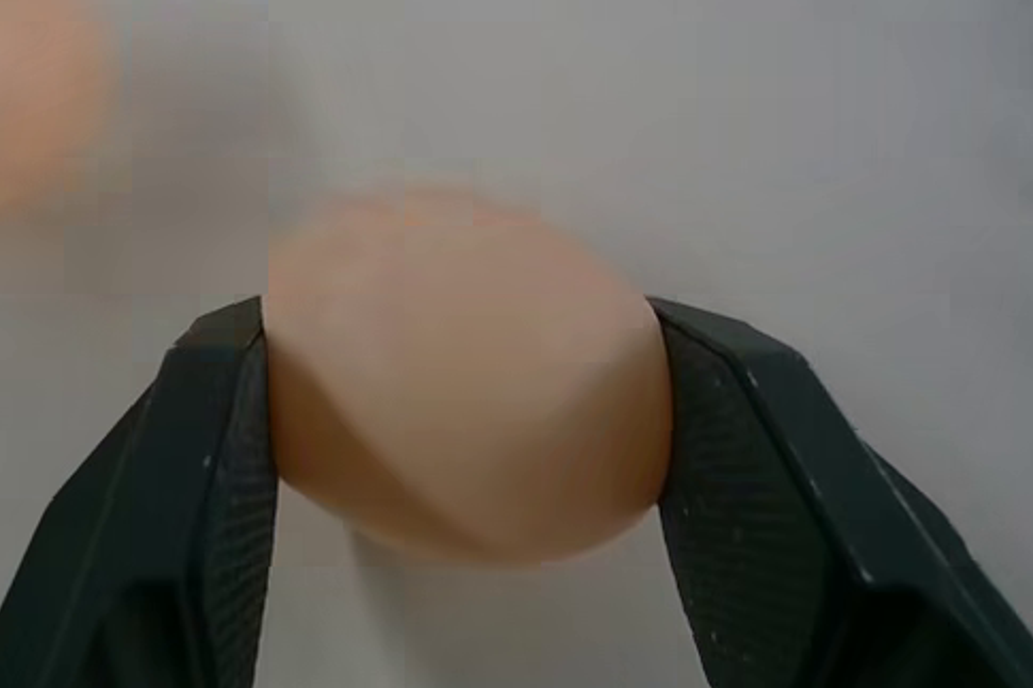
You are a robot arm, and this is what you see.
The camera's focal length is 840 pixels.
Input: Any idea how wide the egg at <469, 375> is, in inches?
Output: 1.6 inches.
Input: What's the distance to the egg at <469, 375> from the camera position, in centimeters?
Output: 7.9 centimeters.
